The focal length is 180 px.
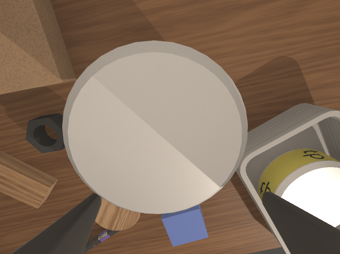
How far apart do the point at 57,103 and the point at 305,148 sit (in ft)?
0.818

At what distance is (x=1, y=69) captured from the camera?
0.448 ft

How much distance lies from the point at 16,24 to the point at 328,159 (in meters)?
0.274

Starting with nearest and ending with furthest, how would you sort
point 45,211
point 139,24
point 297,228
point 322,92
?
point 297,228 → point 139,24 → point 322,92 → point 45,211

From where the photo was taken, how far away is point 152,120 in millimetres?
67

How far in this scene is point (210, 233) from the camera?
22.8 centimetres

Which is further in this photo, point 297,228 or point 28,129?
point 28,129

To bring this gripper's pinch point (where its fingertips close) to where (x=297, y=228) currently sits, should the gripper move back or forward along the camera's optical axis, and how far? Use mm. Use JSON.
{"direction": "back", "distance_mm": 27}

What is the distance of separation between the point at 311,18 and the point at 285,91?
0.064 m

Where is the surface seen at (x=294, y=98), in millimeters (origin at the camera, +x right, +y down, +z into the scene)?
(122, -28, 179)

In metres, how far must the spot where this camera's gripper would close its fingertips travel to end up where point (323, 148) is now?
0.181

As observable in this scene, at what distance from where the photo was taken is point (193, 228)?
0.177 metres

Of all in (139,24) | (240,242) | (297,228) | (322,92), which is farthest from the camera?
(240,242)

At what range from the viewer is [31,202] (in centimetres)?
18.7

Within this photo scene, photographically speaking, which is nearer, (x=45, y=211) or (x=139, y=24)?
(x=139, y=24)

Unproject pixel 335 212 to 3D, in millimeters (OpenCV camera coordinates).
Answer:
(160, 83, 176)

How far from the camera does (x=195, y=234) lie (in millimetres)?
179

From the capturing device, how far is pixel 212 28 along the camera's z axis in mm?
157

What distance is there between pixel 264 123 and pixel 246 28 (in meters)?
0.091

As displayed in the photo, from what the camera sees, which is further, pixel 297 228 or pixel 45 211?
pixel 45 211

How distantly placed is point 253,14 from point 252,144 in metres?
0.112

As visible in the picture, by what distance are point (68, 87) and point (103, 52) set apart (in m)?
0.047

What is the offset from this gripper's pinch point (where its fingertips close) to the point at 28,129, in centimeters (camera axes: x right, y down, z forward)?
(-13.2, -3.9, 5.8)

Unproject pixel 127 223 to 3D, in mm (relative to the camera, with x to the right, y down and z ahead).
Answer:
(-32, 72, 136)

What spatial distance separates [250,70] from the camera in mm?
169

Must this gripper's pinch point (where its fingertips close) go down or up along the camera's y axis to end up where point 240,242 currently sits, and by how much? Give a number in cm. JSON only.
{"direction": "down", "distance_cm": 10.9}

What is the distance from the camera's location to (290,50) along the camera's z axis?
165 mm
